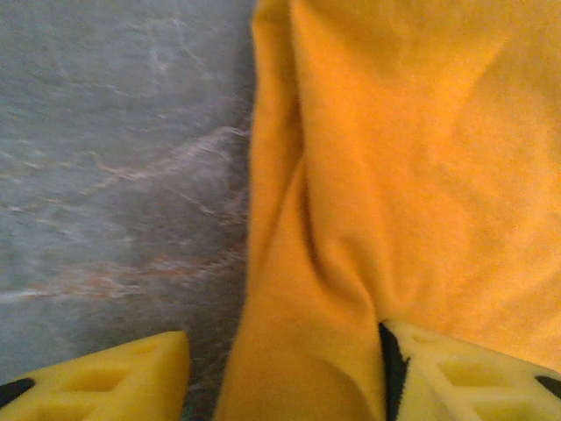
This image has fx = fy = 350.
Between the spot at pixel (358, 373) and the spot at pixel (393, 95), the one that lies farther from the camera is the spot at pixel (393, 95).
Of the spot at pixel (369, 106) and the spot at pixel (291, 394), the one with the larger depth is the spot at pixel (369, 106).
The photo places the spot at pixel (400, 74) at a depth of 0.112 m.
